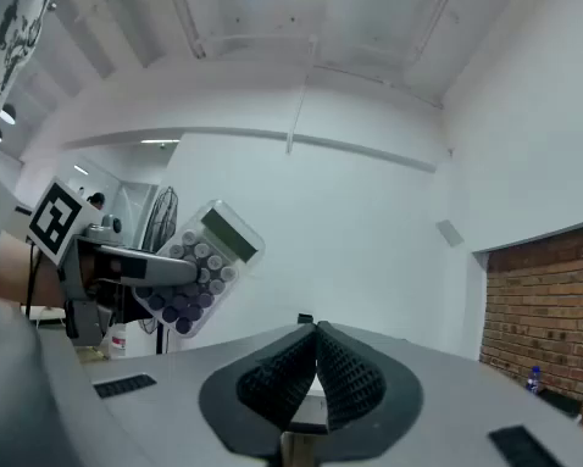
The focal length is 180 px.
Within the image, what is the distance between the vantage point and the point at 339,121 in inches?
56.90

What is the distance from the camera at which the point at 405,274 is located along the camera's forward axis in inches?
46.33

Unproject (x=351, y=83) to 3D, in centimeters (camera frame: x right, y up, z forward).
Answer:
(60.5, 161.6, 157.0)

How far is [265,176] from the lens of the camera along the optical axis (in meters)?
1.430

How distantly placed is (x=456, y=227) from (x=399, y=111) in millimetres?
1277

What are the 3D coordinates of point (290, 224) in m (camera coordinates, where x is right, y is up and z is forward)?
(-0.005, 0.061, 1.323)

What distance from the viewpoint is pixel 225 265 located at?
210mm

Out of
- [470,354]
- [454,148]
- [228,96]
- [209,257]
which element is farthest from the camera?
[228,96]

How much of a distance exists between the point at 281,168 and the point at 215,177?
55.4cm

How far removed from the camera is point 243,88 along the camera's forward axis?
1.644 metres

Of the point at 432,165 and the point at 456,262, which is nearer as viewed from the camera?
the point at 456,262

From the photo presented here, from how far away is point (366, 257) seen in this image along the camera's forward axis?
4.030 feet

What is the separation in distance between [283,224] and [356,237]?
535mm

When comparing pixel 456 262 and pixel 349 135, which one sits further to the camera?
pixel 349 135

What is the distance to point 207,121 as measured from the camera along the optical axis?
5.090 ft

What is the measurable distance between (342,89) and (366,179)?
1.071 meters

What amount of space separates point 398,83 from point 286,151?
1635 mm

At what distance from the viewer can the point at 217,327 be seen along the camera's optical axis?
1.200m

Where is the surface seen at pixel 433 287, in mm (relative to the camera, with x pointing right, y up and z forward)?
(1068, -422, 1134)

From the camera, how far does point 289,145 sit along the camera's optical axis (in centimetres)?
145.9

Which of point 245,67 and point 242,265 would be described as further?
point 245,67

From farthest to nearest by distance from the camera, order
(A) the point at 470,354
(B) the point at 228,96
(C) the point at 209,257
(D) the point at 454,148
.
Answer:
1. (B) the point at 228,96
2. (D) the point at 454,148
3. (A) the point at 470,354
4. (C) the point at 209,257

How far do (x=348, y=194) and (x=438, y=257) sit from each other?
0.891 m
